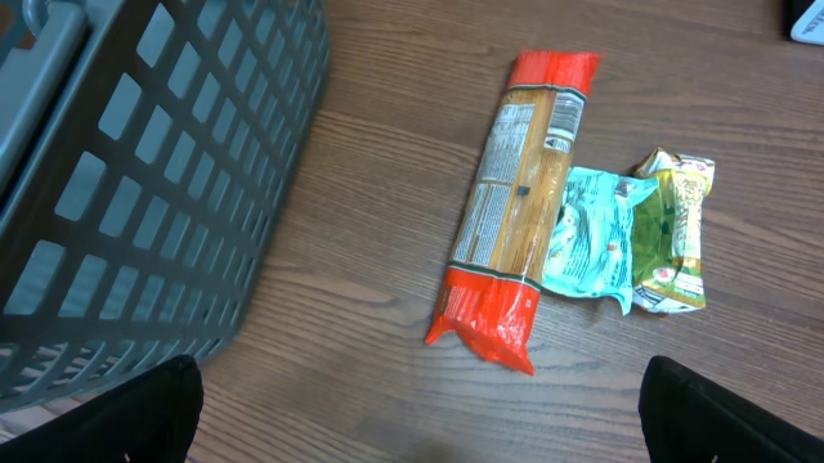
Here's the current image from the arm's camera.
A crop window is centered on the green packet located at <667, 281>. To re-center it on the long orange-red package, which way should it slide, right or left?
left
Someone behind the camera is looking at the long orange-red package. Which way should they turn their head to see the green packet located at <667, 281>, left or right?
right
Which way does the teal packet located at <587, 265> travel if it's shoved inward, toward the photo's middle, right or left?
left
